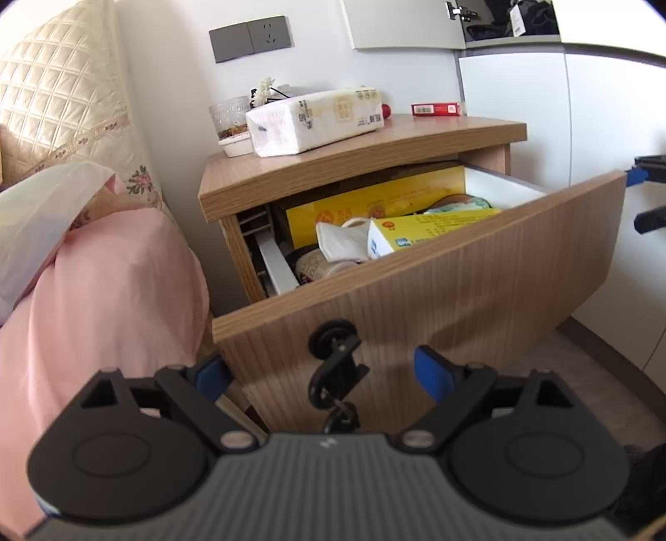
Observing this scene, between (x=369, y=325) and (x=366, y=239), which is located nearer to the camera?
(x=369, y=325)

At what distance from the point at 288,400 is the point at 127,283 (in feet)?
0.720

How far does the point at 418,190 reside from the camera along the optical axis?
36.4cm

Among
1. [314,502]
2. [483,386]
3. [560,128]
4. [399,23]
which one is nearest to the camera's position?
[314,502]

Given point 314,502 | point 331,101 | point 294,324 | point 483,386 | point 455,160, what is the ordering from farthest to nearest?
1. point 455,160
2. point 331,101
3. point 294,324
4. point 483,386
5. point 314,502

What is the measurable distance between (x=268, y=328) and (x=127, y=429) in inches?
2.98

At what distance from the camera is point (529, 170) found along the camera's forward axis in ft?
2.053

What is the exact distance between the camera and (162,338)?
265mm

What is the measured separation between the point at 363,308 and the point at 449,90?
852 millimetres

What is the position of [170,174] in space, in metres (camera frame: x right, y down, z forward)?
(-0.349, -0.225, 0.580)

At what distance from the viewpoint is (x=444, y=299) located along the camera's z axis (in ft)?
0.489

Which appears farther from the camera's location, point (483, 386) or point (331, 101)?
point (331, 101)

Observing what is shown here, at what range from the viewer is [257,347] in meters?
0.126

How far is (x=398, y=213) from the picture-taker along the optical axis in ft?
1.188

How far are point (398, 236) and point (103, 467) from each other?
24.8cm

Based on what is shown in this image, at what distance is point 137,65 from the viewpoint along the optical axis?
43.8 centimetres

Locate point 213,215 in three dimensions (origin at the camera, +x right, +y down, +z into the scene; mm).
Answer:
(-96, -51, 236)

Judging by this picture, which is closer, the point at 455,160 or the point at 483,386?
the point at 483,386

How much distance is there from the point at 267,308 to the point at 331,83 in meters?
0.668

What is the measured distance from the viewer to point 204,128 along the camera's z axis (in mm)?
566

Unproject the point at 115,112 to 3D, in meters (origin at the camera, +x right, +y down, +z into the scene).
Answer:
(-0.383, -0.293, 0.389)

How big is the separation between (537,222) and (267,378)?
172 millimetres

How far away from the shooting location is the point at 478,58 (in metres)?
0.593
